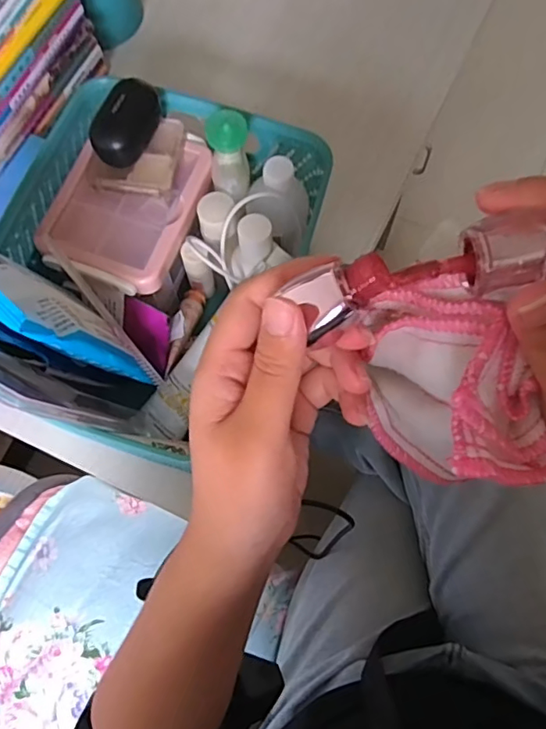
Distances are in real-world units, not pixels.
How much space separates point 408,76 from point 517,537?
1.415ft

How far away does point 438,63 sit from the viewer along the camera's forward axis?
0.55 metres

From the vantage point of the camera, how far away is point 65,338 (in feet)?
0.96

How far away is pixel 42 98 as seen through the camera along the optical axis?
0.47 m

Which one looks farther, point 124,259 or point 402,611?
point 402,611

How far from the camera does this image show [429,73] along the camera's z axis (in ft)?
1.78

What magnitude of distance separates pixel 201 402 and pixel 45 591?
0.45m

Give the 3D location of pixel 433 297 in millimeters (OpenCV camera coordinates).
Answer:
(63, -25, 220)

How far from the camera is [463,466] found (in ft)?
0.62

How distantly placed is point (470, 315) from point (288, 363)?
0.230 ft

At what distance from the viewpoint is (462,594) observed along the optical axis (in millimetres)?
473

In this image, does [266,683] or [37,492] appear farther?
[37,492]

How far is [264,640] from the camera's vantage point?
56.9cm

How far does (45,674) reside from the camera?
0.51 metres

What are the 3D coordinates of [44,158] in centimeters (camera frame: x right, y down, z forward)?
(-15.7, -14.0, 39.2)

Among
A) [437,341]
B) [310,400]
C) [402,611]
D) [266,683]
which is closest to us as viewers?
[437,341]

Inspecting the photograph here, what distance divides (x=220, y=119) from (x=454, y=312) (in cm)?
23.1

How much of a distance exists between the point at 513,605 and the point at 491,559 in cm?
4.1

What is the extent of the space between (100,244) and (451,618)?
0.43 meters

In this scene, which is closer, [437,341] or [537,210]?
[537,210]

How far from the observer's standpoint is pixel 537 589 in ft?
1.44

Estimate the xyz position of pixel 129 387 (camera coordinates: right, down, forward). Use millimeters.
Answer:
(-101, 18, 382)

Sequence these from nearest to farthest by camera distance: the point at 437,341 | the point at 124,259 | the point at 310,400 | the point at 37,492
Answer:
the point at 437,341 → the point at 310,400 → the point at 124,259 → the point at 37,492
